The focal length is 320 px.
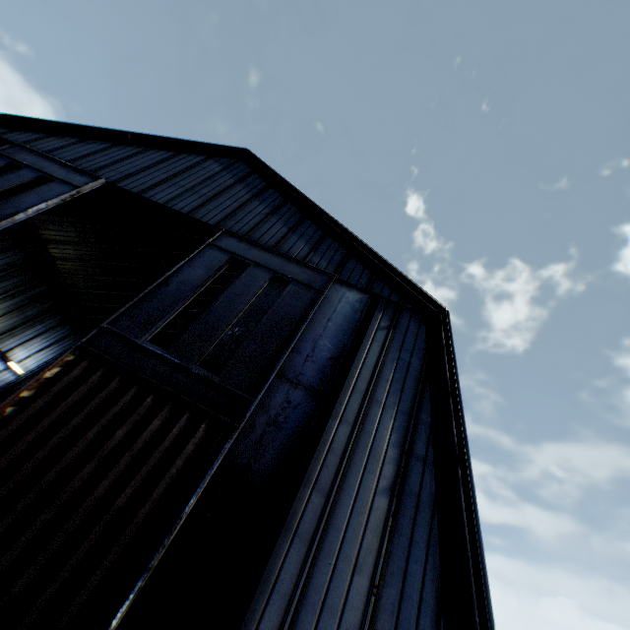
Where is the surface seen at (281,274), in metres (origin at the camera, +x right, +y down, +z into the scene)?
(-1.16, -1.40, 10.78)

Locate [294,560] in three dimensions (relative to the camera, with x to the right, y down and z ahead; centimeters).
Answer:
(-38, 461, 591)

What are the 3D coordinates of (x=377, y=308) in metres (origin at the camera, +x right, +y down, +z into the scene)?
(2.13, -0.22, 10.73)

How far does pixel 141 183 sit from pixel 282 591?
14.7 meters

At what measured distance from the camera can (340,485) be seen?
6887mm

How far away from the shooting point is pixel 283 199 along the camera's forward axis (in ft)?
47.3

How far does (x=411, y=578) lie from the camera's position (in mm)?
6023

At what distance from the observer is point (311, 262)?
11781 millimetres

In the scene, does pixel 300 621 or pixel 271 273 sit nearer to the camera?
pixel 300 621

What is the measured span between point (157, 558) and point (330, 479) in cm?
345

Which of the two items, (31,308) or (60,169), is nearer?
(60,169)

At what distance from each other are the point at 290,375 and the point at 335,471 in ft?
8.46

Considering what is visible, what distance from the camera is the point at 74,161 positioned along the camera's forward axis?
13633 mm

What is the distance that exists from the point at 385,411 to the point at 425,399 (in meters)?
1.32

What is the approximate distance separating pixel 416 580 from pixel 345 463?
2.41 meters

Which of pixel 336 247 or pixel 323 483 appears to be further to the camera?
pixel 336 247

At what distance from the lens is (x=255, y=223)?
1280cm

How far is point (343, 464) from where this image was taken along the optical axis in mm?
7195

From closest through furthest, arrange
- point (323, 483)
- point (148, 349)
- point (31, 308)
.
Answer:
point (323, 483) < point (148, 349) < point (31, 308)

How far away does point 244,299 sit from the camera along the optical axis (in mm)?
9766

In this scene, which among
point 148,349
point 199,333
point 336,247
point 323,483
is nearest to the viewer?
point 323,483

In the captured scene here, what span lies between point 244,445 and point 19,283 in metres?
22.5

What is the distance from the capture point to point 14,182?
11742mm
